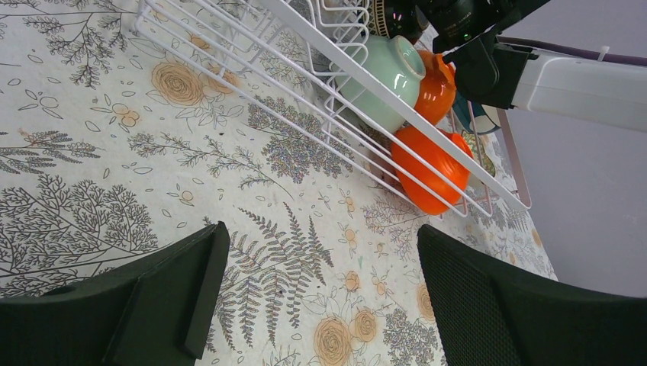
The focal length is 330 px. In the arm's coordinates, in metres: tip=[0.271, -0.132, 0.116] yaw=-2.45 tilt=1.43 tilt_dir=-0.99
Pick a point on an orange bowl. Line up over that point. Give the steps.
Orange bowl: pixel (412, 137)
Going straight down, the gripper lands at: (219, 275)
Error right in the picture ≈ 0.177 m
Error up in the picture ≈ 0.174 m
Picture right, in the arm's axes = (cos(yaw), sin(yaw)) = (cos(-2.45), sin(-2.45)) = (-0.770, -0.638)
Picture up, in the arm's axes = (-sin(yaw), cos(yaw)) = (0.638, -0.770)
Move = error right · picture right + error up · picture up = 0.177 · (-0.770, -0.638) + 0.174 · (0.638, -0.770) = (-0.025, -0.247) m
Target = tip + move = (0.271, -0.132) + (-0.025, -0.247) = (0.246, -0.379) m
Distance to move = √((-0.025)² + (-0.247)²) = 0.248 m
Lined up before moving (within 0.02 m)? 0.248 ≥ 0.02, so no
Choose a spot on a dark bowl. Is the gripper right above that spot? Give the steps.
Dark bowl: pixel (398, 19)
Going straight down, the gripper lands at: (219, 275)
Error right in the picture ≈ 0.130 m
Error up in the picture ≈ 0.305 m
Picture right, in the arm's axes = (cos(yaw), sin(yaw)) = (cos(-2.45), sin(-2.45)) = (-0.770, -0.638)
Picture up, in the arm's axes = (-sin(yaw), cos(yaw)) = (0.638, -0.770)
Move = error right · picture right + error up · picture up = 0.130 · (-0.770, -0.638) + 0.305 · (0.638, -0.770) = (0.094, -0.318) m
Target = tip + move = (0.271, -0.132) + (0.094, -0.318) = (0.365, -0.450) m
Distance to move = √(0.094² + (-0.318)²) = 0.332 m
Lined up (within 0.02 m)? 0.332 ≥ 0.02, so no
